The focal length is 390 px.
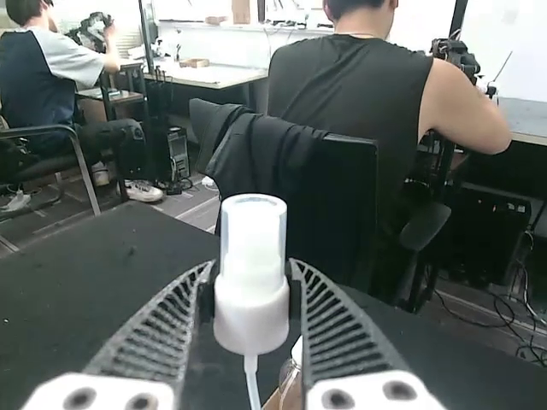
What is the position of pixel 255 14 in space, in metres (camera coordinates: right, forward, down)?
(-0.098, 2.785, -1.328)

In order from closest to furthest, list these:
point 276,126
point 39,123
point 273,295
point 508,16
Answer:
1. point 273,295
2. point 276,126
3. point 508,16
4. point 39,123

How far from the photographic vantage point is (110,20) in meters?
2.30

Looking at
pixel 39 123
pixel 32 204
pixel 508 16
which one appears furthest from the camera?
pixel 32 204

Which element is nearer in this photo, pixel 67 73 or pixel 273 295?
pixel 273 295

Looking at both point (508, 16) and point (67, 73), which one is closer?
point (508, 16)

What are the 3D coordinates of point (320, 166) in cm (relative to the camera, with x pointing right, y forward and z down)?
(9.9, 73.4, -6.5)

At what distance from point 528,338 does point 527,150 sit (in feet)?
2.44

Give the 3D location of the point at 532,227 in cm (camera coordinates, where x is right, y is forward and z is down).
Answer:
(110.0, 162.7, 11.3)

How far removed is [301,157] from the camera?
72.9 centimetres

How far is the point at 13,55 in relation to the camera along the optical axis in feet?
6.07

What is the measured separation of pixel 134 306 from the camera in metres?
0.53

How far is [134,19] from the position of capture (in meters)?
2.65

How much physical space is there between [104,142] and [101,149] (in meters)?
0.05

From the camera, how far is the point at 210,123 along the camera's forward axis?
863 mm

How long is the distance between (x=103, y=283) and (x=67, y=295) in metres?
0.05

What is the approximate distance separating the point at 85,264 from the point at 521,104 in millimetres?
1753

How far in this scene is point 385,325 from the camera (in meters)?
0.49

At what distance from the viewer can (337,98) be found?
77.8 cm

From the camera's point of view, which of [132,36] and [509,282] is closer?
[509,282]

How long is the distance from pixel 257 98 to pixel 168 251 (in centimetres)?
232.3

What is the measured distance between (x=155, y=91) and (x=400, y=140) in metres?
2.26

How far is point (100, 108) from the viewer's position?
246.4cm
